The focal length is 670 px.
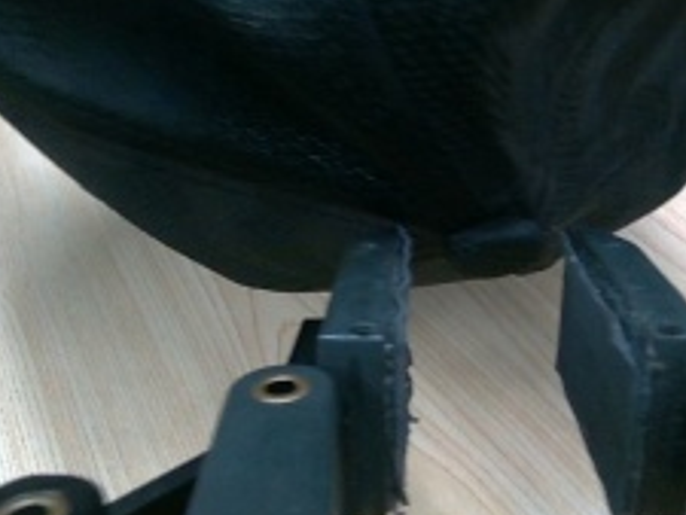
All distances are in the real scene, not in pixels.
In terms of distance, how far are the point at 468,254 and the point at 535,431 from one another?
0.10 meters

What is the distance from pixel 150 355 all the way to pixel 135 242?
0.05 m

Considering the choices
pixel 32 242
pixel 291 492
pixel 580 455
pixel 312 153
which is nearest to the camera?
pixel 291 492

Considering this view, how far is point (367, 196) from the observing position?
9.8 cm

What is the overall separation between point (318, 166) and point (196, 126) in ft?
0.06

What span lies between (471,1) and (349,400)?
0.157 feet

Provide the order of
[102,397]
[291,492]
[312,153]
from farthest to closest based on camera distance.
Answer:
[102,397], [312,153], [291,492]

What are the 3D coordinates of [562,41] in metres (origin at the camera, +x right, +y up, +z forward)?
(0.028, 0.028, 0.081)

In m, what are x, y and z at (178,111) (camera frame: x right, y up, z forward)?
(-0.022, 0.020, 0.092)

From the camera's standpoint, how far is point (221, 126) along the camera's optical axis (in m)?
0.09

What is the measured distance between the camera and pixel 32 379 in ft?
0.73

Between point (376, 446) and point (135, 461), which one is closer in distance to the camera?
point (376, 446)

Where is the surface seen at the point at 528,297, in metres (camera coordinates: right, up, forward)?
(0.063, -0.013, 0.217)

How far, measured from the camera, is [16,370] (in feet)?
0.74

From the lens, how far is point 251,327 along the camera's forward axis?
22.5 cm

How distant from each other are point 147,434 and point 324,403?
15.2cm

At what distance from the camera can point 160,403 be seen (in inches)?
8.26

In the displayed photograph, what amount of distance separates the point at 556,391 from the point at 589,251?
0.11 metres

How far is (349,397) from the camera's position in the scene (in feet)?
0.24

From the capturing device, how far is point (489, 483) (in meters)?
0.18

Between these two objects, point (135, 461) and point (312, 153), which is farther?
point (135, 461)

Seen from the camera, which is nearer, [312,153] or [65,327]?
[312,153]

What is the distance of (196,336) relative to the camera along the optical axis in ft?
0.74
